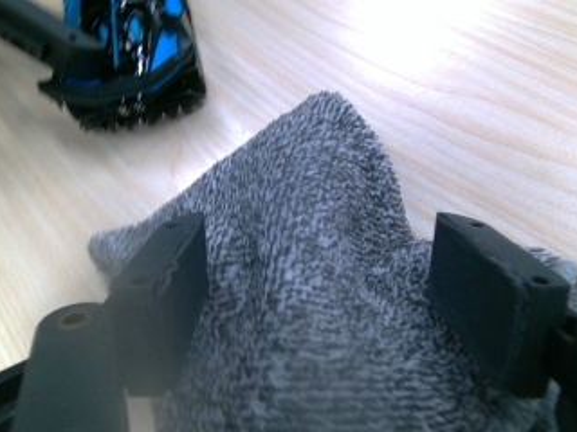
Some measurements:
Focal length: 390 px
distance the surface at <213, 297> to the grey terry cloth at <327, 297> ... 0.03 meters
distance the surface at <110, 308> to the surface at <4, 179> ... 0.16 meters
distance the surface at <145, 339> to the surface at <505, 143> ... 0.16 meters
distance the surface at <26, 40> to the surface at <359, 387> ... 0.18 meters
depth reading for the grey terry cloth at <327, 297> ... 0.09 meters
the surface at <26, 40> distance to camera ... 0.16 meters
